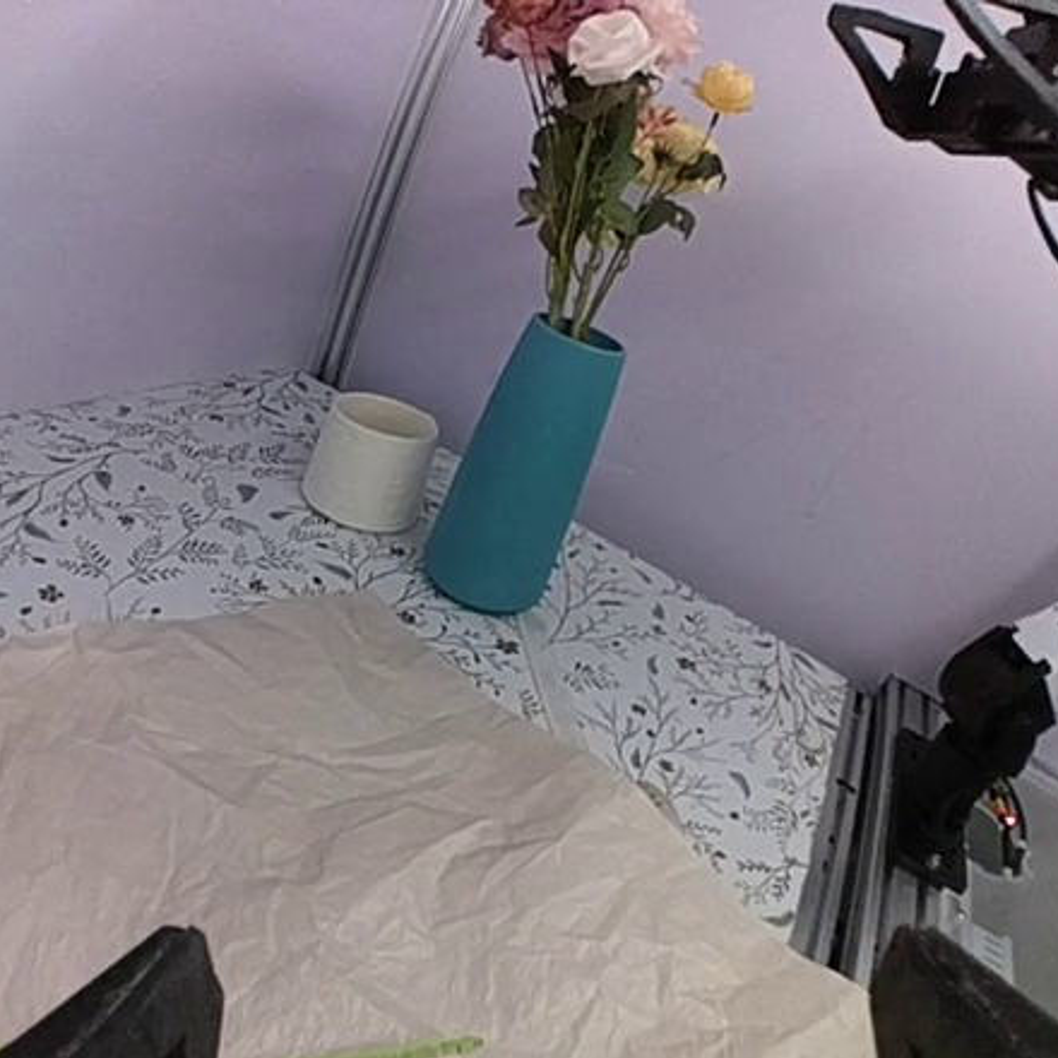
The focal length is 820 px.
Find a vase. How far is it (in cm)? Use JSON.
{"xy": [510, 506], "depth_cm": 57.1}
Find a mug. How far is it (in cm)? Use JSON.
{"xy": [366, 479], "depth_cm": 62.6}
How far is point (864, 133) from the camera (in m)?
0.651
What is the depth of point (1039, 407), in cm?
66.0
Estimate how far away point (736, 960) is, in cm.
37.6
